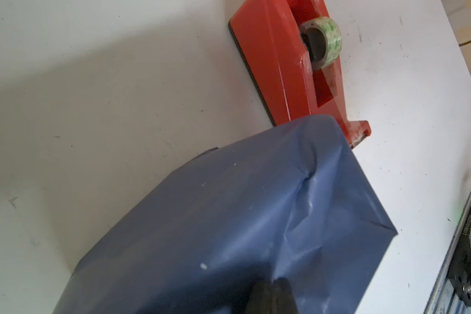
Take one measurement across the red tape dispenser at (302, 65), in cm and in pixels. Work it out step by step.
Actual size: about 7.9 cm
Opposite edges: (256, 87), (340, 49)
Size in pixels = sqrt((340 - 256)^2 + (87 - 49)^2) = 92 px
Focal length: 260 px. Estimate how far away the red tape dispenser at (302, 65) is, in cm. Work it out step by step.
Depth = focal length * actual size / size in pixels = 260 * 7.9 / 92 = 22.3 cm
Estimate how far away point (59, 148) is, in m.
0.168
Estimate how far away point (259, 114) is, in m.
0.252
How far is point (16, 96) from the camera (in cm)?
15.9
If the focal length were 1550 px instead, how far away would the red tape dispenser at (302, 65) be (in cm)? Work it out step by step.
Depth = focal length * actual size / size in pixels = 1550 * 7.9 / 92 = 133.1 cm
